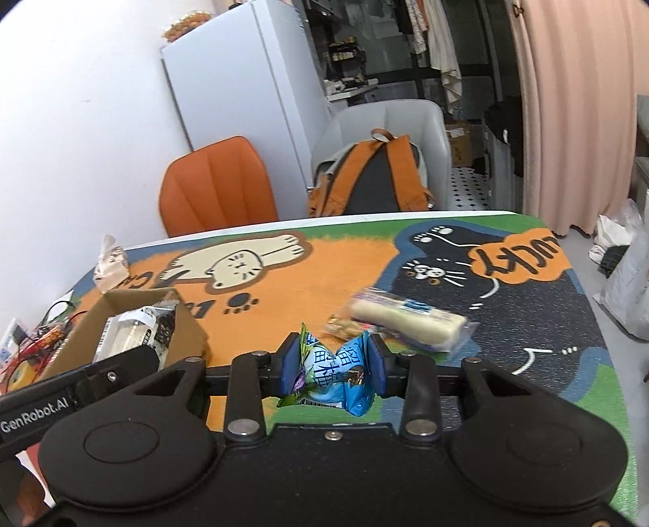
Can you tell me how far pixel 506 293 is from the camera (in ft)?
1.02

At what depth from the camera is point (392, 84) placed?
269.7 cm

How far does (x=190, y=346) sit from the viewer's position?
0.956ft

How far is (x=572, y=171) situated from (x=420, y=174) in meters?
1.18

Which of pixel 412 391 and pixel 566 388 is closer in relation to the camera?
pixel 412 391

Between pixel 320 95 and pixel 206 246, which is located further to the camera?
pixel 320 95

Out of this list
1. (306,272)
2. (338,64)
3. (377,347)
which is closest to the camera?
(377,347)

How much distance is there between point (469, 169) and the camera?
8.096 ft

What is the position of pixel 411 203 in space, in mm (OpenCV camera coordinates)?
(194, -159, 726)

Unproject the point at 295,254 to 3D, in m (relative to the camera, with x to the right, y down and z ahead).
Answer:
(-0.061, -0.020, 0.493)

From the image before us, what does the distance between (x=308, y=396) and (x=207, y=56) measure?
51.48 inches

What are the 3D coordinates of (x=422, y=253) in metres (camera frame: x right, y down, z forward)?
(0.126, -0.019, 0.414)

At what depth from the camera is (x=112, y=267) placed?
0.57 meters

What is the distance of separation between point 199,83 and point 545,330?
4.463 feet

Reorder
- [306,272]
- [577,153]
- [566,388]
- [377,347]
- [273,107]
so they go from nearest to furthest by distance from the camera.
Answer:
[377,347] → [566,388] → [306,272] → [273,107] → [577,153]

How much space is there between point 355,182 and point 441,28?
199.8 cm

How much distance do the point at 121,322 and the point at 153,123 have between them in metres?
1.22

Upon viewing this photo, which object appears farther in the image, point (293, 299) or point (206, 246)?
point (206, 246)

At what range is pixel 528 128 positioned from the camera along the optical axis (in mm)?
1163

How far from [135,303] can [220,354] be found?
12.7cm

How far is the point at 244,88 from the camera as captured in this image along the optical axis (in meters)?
1.00

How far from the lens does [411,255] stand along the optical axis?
417mm

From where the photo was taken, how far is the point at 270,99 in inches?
40.05
